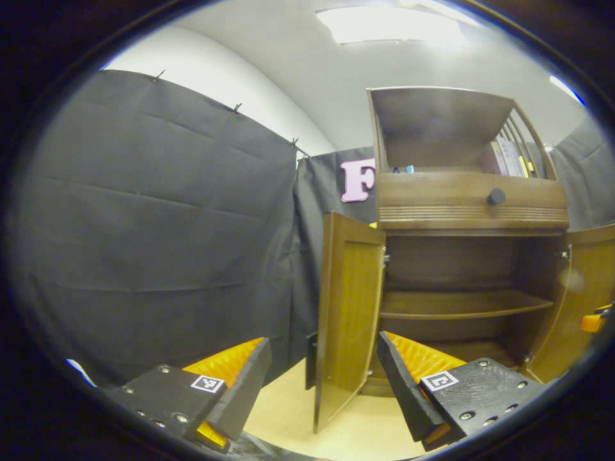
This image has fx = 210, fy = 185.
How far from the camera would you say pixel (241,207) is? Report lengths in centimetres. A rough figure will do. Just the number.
109
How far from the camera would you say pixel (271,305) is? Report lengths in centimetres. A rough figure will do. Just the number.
111
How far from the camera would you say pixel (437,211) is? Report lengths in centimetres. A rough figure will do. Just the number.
43
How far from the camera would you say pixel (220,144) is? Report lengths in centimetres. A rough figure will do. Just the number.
100
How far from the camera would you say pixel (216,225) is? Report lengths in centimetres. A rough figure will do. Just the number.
95
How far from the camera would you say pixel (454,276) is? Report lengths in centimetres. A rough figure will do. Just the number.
63
